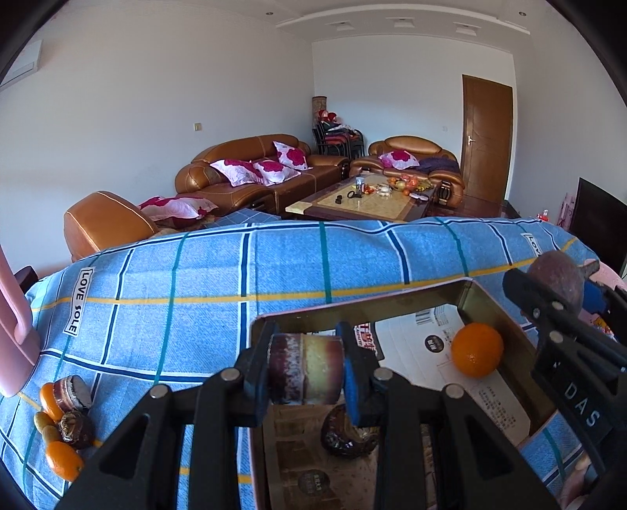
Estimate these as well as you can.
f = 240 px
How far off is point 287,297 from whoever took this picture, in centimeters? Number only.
22
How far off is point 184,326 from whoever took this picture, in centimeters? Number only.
20
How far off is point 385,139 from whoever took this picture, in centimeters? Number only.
349
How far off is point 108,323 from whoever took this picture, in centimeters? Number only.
19
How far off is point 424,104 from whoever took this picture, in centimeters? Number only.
287
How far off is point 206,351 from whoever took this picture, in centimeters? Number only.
19
